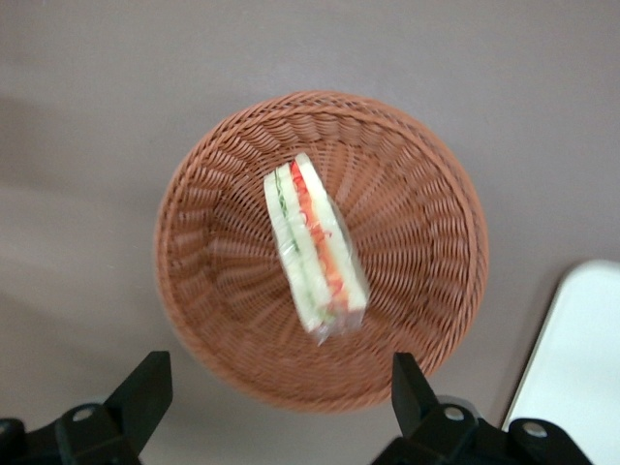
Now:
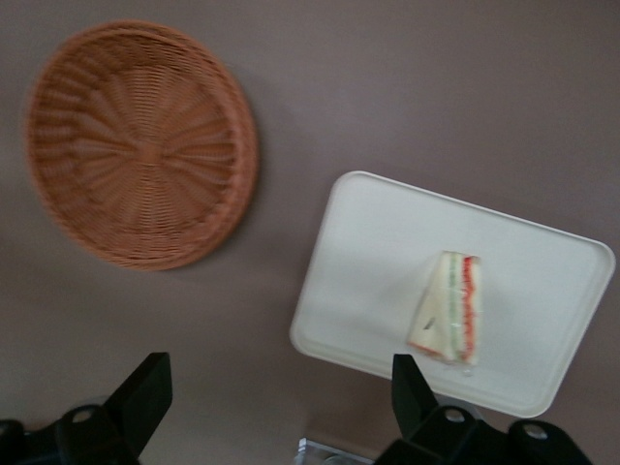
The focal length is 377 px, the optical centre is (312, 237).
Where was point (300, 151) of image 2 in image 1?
[514, 242]
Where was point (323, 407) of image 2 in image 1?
out of view
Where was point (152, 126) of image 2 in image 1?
hidden
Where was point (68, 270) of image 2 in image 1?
[197, 399]
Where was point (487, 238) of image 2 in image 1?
out of view
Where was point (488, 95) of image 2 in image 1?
out of view
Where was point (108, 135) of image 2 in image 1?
[256, 234]
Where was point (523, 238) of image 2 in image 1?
out of view
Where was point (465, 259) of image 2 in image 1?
out of view
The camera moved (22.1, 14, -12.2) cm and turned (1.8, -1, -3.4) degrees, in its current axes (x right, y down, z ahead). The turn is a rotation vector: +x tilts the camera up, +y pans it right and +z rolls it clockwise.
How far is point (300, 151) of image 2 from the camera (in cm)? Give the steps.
Same point in image 1: (514, 242)
Lens distortion: small
Without the rotation = (514, 242) rotated by (-1.8, 1, 3.4) degrees = (522, 266)
Shift in x = 522 - 300 = 222 px
Pixels from centre = 522 - 312 = 210 px
Depth = (focal length · move right - pixels from centre · move ahead) / shift = (377 · 22.1 - 210 · (-12.2)) / 222 = (8331.7 - (-2562)) / 222 = 10893.7 / 222 = 49.1 cm
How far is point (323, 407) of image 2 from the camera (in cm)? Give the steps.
Same point in image 1: out of view, so can't triangulate
Depth ≈ 55.3 cm
